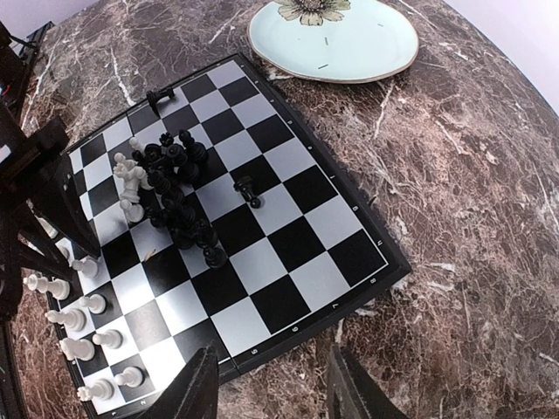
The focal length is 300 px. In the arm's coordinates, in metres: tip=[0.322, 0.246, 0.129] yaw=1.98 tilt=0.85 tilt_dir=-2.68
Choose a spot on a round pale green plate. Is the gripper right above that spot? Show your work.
Round pale green plate: pixel (332, 39)
Spot straight below the gripper: (283, 346)
Gap right in the image ≈ 0.065 m
Gap up in the image ≈ 0.314 m
Image right, in the arm's axes = (cos(yaw), sin(yaw)) = (cos(1.98), sin(1.98)) = (-0.398, 0.917)
Image up, in the arm's axes = (-sin(yaw), cos(yaw)) = (-0.917, -0.398)
Move = gap right × image right + gap up × image up = 0.065 × (-0.398, 0.917) + 0.314 × (-0.917, -0.398) = (-0.314, -0.065) m
Target = tip + move = (0.322, 0.246) + (-0.314, -0.065) = (0.008, 0.181) m
Distance to move = √((-0.314)² + (-0.065)²) = 0.321 m
Lined up (within 0.02 m)? 0.321 ≥ 0.02, so no
